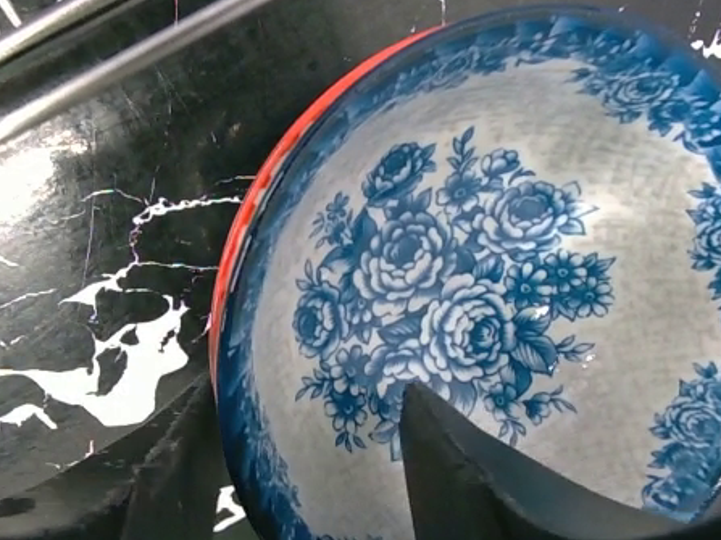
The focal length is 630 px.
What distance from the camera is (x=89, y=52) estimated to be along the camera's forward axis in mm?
143

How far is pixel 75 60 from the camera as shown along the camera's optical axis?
14.3 centimetres

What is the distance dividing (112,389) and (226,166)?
0.067 meters

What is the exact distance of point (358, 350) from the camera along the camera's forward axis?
15.2cm

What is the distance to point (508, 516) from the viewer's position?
0.227 ft

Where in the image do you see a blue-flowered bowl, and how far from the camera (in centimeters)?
(520, 289), 16.5 centimeters

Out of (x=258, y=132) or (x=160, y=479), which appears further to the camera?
(x=258, y=132)

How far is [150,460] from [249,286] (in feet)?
0.101

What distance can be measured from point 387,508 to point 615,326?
0.072 m

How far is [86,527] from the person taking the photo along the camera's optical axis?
6.2cm

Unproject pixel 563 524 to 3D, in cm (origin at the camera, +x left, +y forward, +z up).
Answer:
(-2.1, 6.6, -2.7)

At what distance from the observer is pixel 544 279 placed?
0.537ft

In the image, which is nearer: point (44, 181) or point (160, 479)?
point (160, 479)

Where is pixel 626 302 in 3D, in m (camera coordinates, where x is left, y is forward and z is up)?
(-0.064, 0.157, -0.008)

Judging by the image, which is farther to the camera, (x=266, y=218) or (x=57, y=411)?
(x=57, y=411)

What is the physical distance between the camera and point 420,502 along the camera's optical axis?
4.55 inches

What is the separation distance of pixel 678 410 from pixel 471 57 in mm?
95

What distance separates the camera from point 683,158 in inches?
5.22
